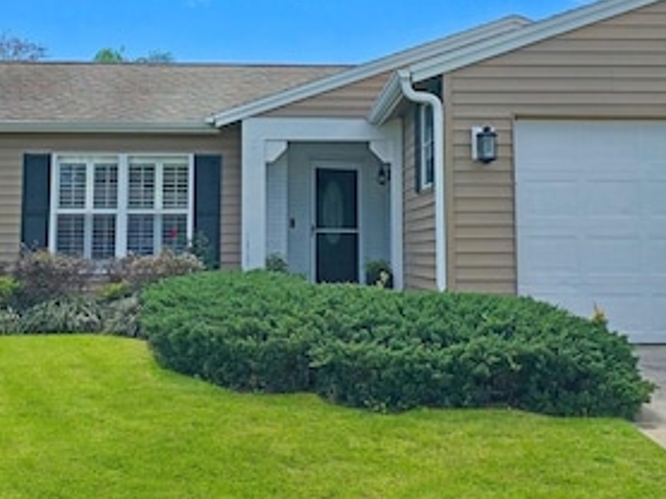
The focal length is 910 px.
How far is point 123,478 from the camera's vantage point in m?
4.54

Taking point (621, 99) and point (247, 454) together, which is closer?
point (247, 454)

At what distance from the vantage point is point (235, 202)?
12619 millimetres

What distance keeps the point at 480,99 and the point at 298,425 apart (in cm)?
485

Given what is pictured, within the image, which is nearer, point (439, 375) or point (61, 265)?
point (439, 375)

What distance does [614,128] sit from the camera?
30.8ft

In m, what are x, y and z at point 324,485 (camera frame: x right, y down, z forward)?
(-0.04, 1.09, 4.47)

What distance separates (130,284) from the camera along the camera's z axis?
10999mm

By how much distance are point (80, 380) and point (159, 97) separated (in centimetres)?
741

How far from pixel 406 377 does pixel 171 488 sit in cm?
186

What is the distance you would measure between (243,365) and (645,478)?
109 inches

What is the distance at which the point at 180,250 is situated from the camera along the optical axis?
40.8 ft

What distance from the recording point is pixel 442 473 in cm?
462

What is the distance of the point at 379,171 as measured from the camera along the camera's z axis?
43.9 feet

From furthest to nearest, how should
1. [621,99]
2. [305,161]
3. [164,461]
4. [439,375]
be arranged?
[305,161]
[621,99]
[439,375]
[164,461]

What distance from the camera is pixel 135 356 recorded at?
26.0ft

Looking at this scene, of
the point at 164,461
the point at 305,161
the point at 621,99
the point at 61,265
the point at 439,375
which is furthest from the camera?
the point at 305,161

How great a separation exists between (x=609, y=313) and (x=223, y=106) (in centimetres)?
632

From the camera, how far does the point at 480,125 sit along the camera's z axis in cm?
920

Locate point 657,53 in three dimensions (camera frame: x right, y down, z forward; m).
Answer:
(3.35, -2.02, 9.30)

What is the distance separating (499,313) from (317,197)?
7.10 meters

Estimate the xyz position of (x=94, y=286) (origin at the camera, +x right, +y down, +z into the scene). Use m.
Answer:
(-3.11, 0.46, 11.93)

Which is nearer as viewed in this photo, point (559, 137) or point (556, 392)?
point (556, 392)
